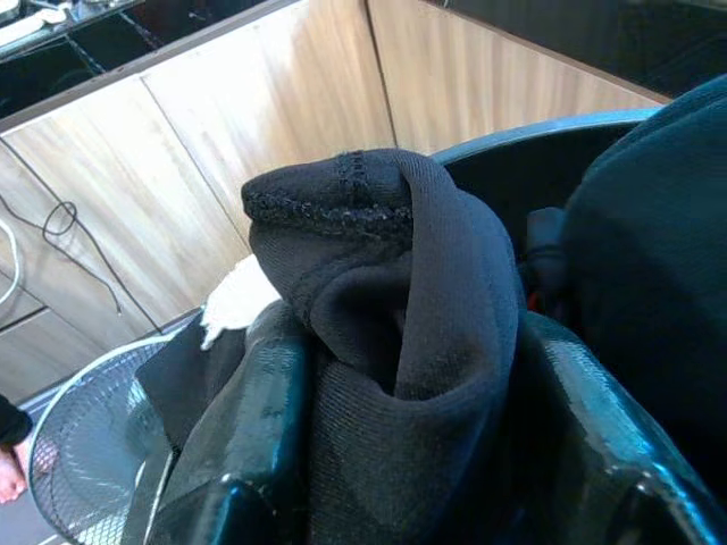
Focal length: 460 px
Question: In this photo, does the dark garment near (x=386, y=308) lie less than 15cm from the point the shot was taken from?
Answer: Yes

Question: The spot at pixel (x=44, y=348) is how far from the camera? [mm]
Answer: 1055mm

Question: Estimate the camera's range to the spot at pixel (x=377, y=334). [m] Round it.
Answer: 0.07m

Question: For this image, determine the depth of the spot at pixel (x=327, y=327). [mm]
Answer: 72mm

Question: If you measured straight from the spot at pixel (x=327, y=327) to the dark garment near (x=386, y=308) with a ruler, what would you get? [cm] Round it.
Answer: 1cm

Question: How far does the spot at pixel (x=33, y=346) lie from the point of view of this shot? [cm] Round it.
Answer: 104cm

